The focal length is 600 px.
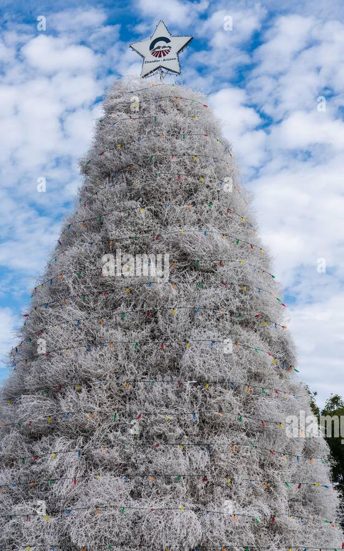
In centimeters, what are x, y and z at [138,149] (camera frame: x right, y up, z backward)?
(-40, 150, -725)

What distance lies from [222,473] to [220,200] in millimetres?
3106

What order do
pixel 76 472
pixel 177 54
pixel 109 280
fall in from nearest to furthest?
pixel 76 472 → pixel 109 280 → pixel 177 54

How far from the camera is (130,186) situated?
7.04 metres

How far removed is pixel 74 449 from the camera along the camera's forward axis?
5573 millimetres

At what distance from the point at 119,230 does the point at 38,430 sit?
2.32 m

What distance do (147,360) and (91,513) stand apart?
1.53 metres

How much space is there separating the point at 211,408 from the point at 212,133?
11.8 feet

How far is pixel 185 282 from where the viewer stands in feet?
20.9

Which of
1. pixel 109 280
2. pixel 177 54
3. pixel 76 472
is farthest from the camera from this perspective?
pixel 177 54

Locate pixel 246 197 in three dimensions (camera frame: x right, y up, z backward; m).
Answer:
(0.92, 0.97, -7.61)

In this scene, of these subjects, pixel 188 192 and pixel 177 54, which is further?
pixel 177 54

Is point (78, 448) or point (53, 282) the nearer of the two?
point (78, 448)

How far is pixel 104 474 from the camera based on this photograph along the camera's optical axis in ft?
17.6

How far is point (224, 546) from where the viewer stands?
16.9 ft

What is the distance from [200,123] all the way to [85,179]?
159 cm

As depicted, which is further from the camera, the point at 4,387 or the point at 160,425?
the point at 4,387

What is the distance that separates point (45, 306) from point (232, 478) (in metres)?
2.73

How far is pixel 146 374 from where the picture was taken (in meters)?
5.89

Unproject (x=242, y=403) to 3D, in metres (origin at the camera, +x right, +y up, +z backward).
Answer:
(0.70, -1.27, -6.00)

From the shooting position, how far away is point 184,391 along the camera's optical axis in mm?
5746

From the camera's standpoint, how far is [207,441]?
5.61 metres

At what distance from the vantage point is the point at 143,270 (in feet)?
20.9
